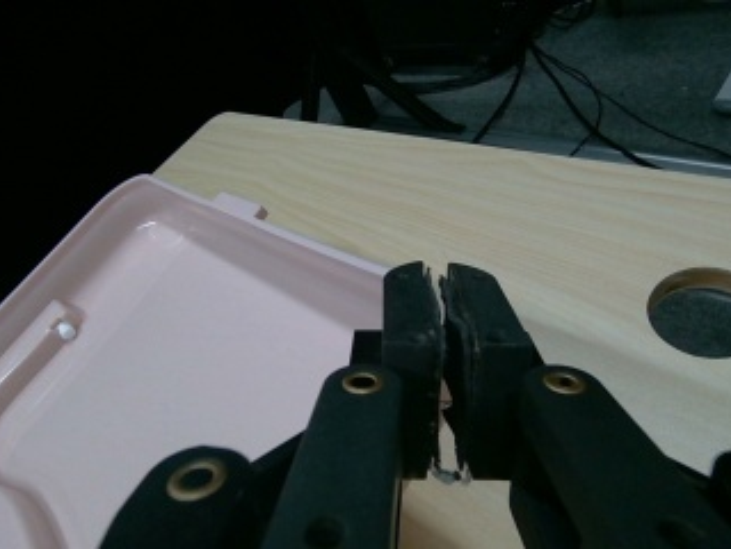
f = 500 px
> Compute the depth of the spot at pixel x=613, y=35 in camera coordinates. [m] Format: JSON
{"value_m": 1.40}
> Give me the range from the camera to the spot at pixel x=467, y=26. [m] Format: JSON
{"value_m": 1.42}
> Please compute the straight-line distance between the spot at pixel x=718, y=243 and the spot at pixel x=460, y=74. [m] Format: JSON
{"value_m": 1.47}
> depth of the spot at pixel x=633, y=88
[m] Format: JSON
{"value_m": 1.24}
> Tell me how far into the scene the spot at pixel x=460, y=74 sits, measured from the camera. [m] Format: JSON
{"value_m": 1.57}
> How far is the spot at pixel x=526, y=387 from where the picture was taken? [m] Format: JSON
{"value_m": 0.07}
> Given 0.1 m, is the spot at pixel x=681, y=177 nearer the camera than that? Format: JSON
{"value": false}
